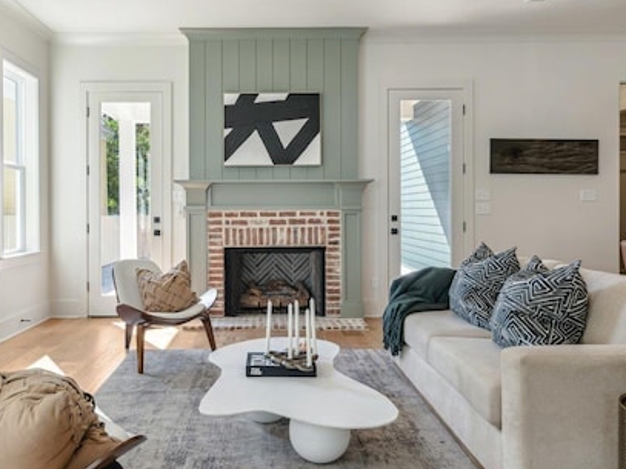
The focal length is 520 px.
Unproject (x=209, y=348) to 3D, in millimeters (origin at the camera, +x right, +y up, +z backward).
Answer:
(-775, -844, -3913)

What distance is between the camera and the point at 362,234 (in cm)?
508

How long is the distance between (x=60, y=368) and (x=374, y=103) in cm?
353

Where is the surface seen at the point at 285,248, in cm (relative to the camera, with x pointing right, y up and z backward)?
(-28, -13, -511)

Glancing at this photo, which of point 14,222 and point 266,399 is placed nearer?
point 266,399

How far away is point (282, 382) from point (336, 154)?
3036 millimetres

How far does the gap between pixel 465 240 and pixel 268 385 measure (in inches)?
134

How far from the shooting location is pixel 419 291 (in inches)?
137

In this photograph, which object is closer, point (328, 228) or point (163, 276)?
point (163, 276)

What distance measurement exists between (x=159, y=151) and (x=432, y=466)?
3.74 meters

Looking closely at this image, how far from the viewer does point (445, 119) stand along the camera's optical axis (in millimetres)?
5162

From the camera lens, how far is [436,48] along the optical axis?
508cm

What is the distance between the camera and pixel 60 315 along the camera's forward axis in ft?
16.1

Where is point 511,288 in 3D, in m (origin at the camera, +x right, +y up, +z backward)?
(0.90, -0.24, -2.54)

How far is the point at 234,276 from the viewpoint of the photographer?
5120 mm

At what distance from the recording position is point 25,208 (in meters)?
4.52

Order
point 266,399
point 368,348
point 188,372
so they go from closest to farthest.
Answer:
point 266,399, point 188,372, point 368,348

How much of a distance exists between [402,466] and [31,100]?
4317mm

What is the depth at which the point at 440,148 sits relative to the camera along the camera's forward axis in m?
5.19

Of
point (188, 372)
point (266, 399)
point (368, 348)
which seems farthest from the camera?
point (368, 348)

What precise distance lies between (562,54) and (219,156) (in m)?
3.41

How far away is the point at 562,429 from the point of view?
1851mm

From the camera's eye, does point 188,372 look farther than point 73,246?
No
